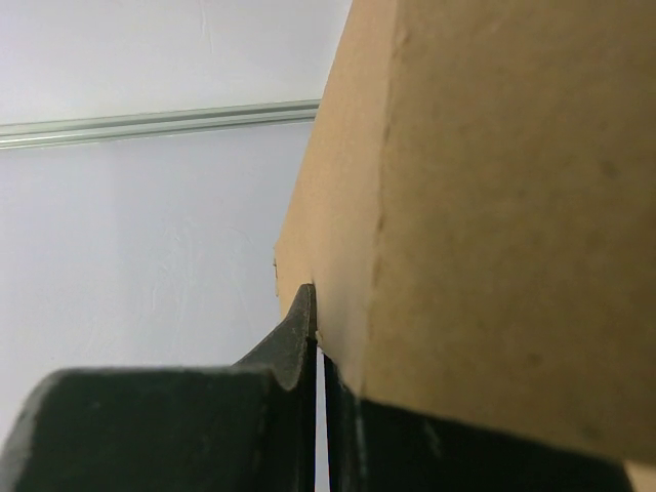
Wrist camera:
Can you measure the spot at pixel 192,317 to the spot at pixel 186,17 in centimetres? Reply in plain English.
It's about 44.3 centimetres.

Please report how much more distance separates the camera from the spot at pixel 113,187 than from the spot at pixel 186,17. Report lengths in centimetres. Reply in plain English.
The gap is 16.7 centimetres.

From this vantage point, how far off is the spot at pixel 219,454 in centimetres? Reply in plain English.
That's 3.3 centimetres.

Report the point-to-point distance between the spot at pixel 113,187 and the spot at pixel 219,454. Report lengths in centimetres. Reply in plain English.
I get 75.6 centimetres.

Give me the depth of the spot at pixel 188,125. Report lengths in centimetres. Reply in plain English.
Its depth is about 71.9 centimetres.

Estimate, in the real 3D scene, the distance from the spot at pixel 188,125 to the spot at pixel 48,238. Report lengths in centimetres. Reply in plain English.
About 29.9 centimetres, straight-line.

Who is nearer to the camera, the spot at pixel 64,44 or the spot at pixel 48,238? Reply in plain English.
the spot at pixel 64,44

